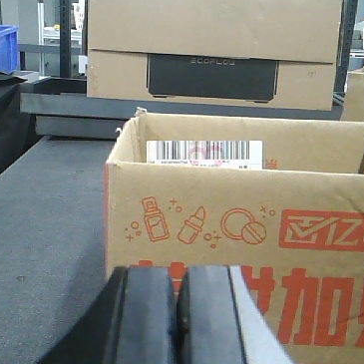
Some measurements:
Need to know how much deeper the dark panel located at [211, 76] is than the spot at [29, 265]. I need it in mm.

~444 millimetres

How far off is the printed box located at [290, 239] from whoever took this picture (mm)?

~274 millimetres

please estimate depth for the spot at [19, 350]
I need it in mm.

~346 millimetres

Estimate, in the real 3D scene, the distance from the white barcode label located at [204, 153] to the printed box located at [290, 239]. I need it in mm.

~159 millimetres

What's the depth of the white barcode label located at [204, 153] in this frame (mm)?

~418 millimetres

